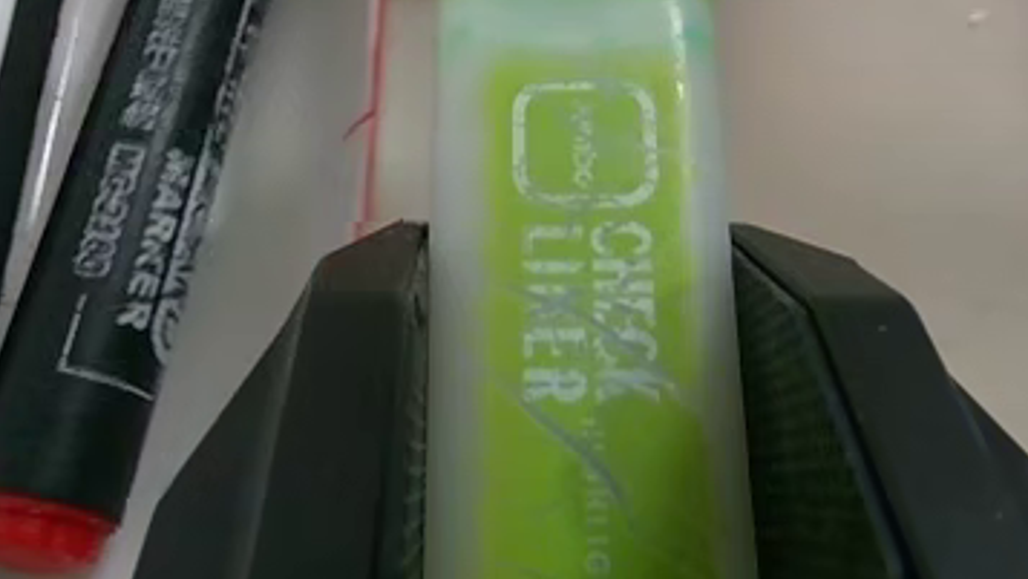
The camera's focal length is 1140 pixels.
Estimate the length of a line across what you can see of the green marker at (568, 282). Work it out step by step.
Physical span ≈ 2.2 cm
Edge pixels: (433, 282), (727, 282)
Span in pixels = 727 - 433 = 294 px
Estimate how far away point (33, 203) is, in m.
0.151
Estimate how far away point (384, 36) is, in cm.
16.2
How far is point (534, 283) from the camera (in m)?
0.084
